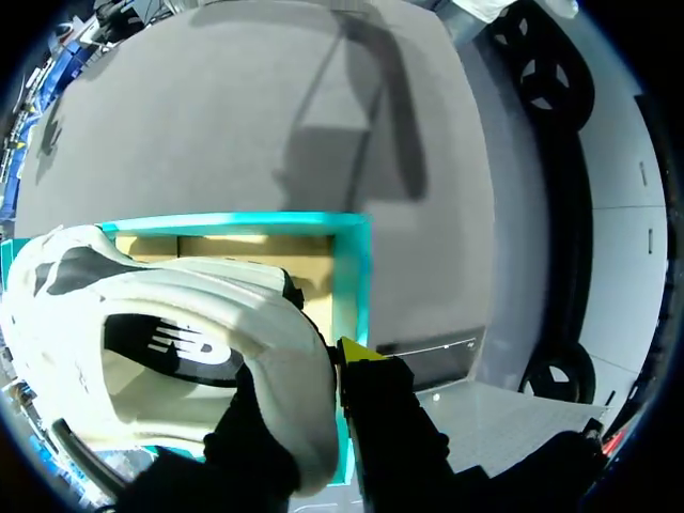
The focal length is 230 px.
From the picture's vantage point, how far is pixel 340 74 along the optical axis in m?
0.270

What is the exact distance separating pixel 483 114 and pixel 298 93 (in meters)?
0.348

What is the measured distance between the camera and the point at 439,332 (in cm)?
31.4

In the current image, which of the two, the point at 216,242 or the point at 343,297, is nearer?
the point at 343,297

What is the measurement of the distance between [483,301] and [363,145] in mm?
318

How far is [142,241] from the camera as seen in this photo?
24.3 cm

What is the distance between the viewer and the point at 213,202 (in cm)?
26.2

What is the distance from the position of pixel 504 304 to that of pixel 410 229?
0.837 ft

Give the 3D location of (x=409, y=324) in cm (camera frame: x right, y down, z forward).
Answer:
(11.0, 10.0, 30.6)

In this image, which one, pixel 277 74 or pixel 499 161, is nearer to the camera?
pixel 277 74

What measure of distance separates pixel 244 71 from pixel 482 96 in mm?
456

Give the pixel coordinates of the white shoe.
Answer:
[161, 343]

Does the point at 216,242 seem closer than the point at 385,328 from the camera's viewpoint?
Yes

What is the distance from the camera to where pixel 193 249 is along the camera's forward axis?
0.257m

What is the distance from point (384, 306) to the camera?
0.980ft

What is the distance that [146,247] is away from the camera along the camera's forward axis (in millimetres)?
245

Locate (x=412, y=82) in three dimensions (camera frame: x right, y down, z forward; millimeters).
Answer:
(132, -294, 284)

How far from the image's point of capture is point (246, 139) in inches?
10.32
